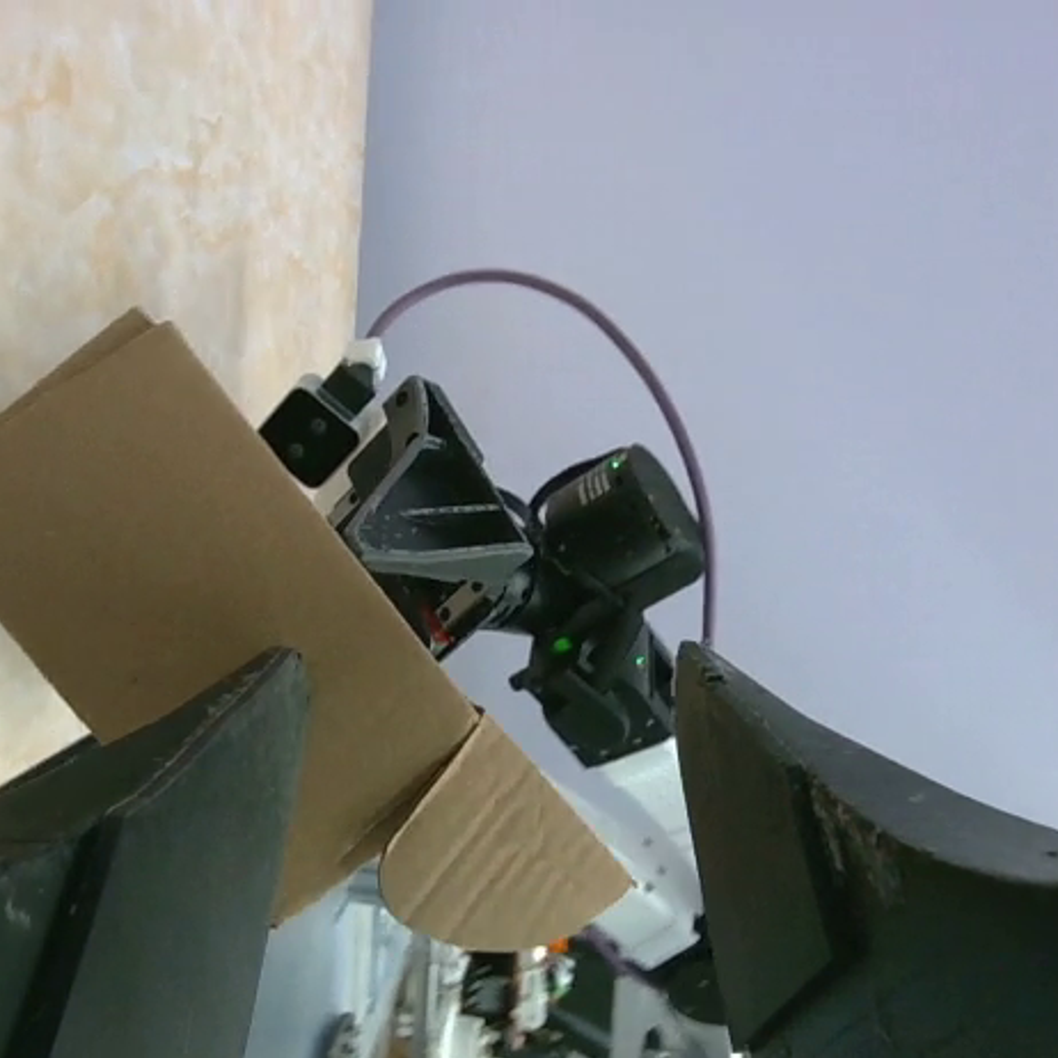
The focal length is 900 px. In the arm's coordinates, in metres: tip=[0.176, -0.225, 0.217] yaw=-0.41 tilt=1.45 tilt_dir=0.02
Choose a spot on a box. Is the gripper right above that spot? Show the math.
Box: pixel (117, 514)
Spot straight below the gripper: (339, 656)
Gap right in the picture ≈ 0.001 m
Gap up in the picture ≈ 0.025 m
Picture right, in the arm's axes = (cos(yaw), sin(yaw)) = (cos(-0.41), sin(-0.41)) = (0.917, -0.399)
Picture up, in the arm's axes = (-sin(yaw), cos(yaw)) = (0.399, 0.917)
Move = gap right × picture right + gap up × picture up = 0.001 × (0.917, -0.399) + 0.025 × (0.399, 0.917) = (0.011, 0.023) m
New position = tip + move = (0.176, -0.225) + (0.011, 0.023) = (0.187, -0.202) m
Distance to move = √(0.011² + 0.023²) = 0.025 m
Lined up (within 0.02 m)? 0.025 ≥ 0.02, so no
